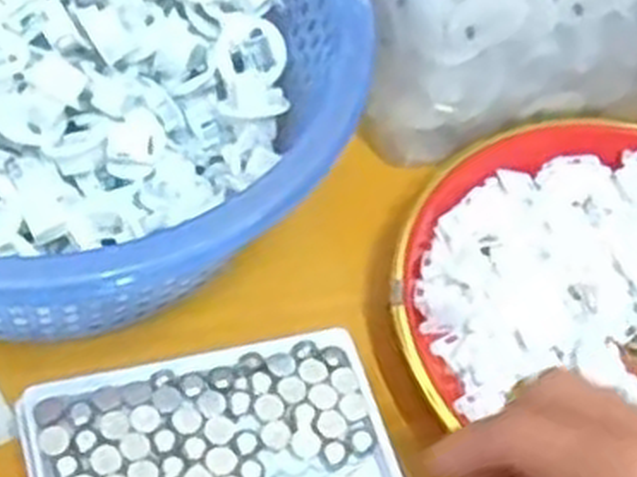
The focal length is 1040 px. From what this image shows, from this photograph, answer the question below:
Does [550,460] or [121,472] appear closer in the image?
[550,460]

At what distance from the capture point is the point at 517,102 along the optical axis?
0.522 m

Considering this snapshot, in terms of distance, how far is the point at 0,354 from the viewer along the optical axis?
0.437m

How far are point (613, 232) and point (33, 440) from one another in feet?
0.953

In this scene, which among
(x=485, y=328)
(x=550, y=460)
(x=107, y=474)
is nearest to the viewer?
(x=550, y=460)

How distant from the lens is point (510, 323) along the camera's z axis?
0.475 m

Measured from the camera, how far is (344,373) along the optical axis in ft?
1.312

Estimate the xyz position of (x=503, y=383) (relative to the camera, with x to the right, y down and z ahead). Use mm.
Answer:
(80, 64, 458)

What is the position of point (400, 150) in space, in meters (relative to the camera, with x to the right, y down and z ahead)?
(0.040, -0.044, 0.531)

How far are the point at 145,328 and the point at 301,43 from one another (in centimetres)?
14.9

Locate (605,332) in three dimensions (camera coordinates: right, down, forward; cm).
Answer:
(12.9, 4.3, 48.1)

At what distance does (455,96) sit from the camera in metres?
0.509

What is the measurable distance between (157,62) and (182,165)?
0.172 feet

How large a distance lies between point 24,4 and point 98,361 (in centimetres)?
16.3

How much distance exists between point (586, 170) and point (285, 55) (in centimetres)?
15.8

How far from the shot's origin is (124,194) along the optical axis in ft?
1.545

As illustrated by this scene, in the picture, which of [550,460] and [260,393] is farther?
[260,393]

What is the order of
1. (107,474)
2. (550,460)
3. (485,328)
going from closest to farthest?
(550,460) → (107,474) → (485,328)

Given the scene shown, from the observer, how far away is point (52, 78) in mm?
458

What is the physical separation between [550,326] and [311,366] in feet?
0.432

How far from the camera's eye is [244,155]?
1.535 feet

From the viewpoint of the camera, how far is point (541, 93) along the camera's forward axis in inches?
20.46

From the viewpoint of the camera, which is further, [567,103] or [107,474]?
[567,103]
